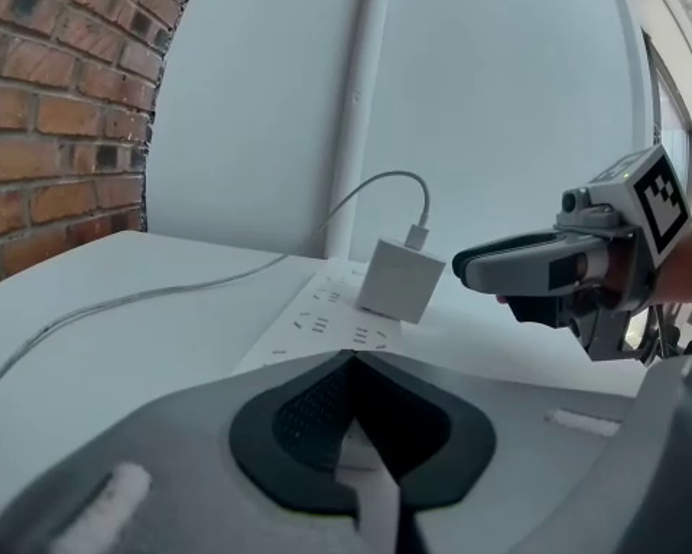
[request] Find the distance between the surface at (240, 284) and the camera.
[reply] 9.9 in
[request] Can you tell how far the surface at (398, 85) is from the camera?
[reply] 11.0 in
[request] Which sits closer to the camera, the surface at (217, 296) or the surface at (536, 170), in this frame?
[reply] The surface at (217, 296)
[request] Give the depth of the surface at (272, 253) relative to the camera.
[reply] 14.1 in
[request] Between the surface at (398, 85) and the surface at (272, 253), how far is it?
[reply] 14.2 in
